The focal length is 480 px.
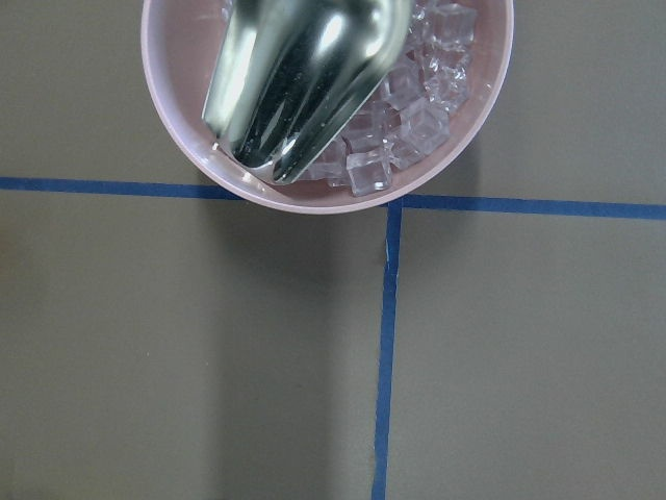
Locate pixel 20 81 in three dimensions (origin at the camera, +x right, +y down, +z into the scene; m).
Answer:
(-0.248, -0.132, 0.378)

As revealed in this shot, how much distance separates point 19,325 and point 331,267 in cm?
25.1

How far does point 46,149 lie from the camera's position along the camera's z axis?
14.79 inches

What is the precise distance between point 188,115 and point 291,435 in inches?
9.24

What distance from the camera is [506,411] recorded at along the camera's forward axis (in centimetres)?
34.0

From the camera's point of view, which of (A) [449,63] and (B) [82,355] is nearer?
(A) [449,63]

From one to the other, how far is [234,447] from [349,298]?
14.1 cm

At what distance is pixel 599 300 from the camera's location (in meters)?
0.334

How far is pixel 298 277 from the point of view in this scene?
355mm

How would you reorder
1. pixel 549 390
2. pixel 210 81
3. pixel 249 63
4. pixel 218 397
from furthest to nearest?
1. pixel 218 397
2. pixel 549 390
3. pixel 210 81
4. pixel 249 63

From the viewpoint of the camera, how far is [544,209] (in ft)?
1.108

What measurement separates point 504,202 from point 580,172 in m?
0.056

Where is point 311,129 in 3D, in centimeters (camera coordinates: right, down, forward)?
(-1.3, -6.9, 27.9)

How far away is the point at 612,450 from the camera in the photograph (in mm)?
333

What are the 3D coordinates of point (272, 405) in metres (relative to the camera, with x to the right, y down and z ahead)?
(-0.046, 0.116, 0.356)

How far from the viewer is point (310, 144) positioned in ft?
0.919

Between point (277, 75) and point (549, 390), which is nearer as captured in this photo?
point (277, 75)

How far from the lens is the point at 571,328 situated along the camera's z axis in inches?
13.24

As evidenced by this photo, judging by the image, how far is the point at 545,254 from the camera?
0.338m

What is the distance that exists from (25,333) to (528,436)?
0.386 meters

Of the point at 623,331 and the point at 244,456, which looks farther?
the point at 244,456

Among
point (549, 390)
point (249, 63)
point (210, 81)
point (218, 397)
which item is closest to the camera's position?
point (249, 63)

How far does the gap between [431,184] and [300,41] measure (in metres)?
0.136
